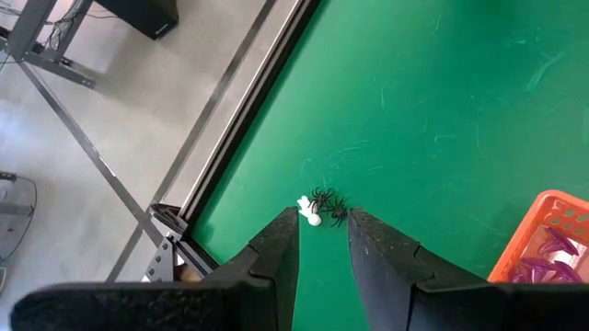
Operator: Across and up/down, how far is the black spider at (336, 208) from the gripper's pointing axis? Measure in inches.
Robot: Move 1.2 inches right and 3.7 inches down.
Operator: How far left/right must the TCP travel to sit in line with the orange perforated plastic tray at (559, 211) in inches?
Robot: Best guess: 6.7 inches right.
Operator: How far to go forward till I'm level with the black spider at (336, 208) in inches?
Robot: That'd be 7.5 inches.
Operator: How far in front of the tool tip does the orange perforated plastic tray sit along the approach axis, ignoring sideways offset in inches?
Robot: It's 3.4 inches.
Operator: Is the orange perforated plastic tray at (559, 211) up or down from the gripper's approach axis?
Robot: Move the gripper down.
